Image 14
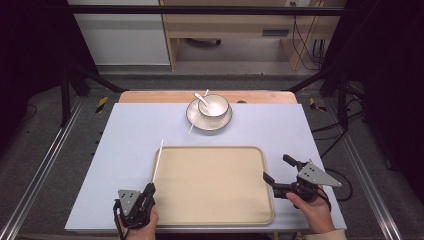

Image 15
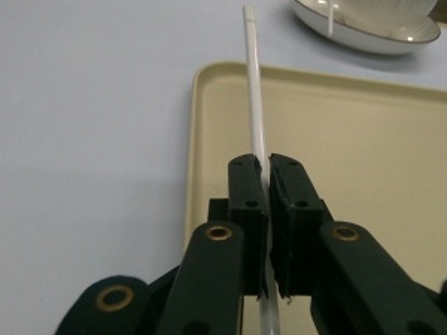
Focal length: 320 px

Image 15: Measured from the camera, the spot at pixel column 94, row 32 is 28.5 centimetres away.
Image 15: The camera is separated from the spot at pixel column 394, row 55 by 36.4 centimetres.
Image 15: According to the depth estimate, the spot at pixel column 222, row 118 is 22.0 centimetres from the camera.
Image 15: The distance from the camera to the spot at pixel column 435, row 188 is 20.6 centimetres.
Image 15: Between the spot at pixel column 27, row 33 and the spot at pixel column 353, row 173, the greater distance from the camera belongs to the spot at pixel column 27, row 33.
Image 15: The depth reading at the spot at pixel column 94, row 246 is 14.3 centimetres.
